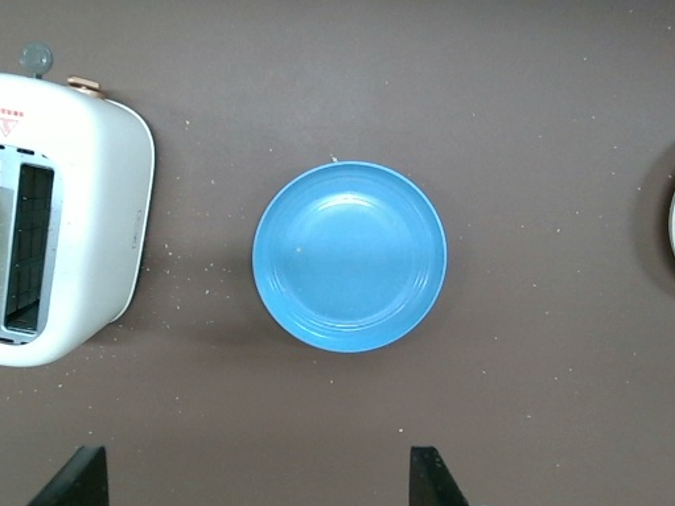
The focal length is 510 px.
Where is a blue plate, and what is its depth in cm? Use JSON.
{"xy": [349, 258], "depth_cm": 54.0}
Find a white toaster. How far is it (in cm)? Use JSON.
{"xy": [91, 218], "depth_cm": 38.5}
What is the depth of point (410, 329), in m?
0.533
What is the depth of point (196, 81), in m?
0.514
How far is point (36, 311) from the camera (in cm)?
44.1
